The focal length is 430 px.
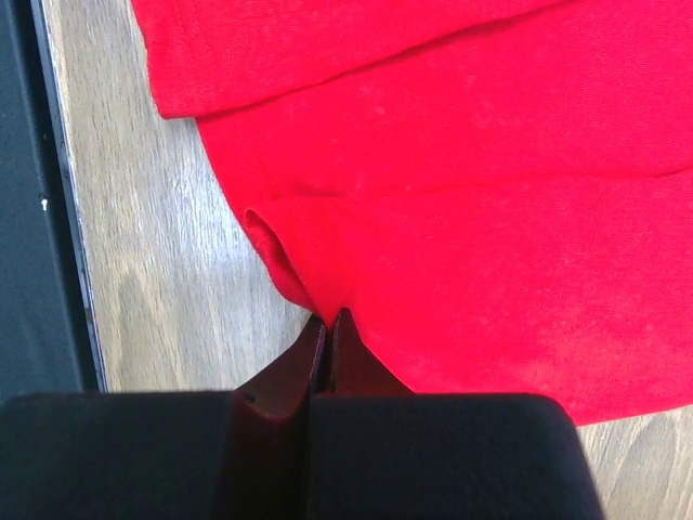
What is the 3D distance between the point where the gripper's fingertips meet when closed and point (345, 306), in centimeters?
0.7

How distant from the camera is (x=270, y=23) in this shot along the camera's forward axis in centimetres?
13.5

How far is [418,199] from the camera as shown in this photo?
156 mm

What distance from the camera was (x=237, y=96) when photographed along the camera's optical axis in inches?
5.54

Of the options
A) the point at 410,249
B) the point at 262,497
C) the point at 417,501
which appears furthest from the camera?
the point at 410,249

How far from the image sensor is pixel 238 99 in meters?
0.141

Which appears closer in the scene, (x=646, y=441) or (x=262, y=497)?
(x=262, y=497)

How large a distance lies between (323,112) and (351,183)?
27 mm

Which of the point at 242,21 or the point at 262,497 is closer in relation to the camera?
the point at 262,497

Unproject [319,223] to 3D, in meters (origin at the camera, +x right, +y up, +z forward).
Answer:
(-0.010, 0.014, 0.150)

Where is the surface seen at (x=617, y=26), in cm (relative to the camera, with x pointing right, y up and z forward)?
(9.0, 7.9, 14.1)

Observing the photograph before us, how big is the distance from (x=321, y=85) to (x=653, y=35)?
113mm

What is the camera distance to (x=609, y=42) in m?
0.142

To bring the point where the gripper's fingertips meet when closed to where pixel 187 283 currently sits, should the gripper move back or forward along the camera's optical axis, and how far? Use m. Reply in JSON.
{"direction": "forward", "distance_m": 0.022}

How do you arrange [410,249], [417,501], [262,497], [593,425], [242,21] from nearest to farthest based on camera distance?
1. [417,501]
2. [262,497]
3. [242,21]
4. [410,249]
5. [593,425]

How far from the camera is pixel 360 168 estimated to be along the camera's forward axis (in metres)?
0.154

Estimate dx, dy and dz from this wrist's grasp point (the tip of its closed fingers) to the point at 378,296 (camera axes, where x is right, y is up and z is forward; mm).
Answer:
(17, 7, 13)

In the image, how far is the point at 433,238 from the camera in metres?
0.159

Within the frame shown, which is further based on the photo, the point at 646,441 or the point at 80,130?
the point at 646,441

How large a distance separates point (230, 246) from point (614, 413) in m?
0.181

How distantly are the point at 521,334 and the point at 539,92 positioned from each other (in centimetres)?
9.2

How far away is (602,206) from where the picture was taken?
0.519 ft

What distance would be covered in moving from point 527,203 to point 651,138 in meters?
0.051

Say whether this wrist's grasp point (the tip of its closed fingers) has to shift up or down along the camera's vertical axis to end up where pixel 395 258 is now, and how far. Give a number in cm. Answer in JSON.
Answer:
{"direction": "up", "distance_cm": 2.1}

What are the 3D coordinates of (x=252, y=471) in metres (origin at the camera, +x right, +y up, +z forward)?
(-0.010, -0.022, 0.045)

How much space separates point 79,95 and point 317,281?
0.348 feet

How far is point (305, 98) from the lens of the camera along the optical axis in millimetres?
146
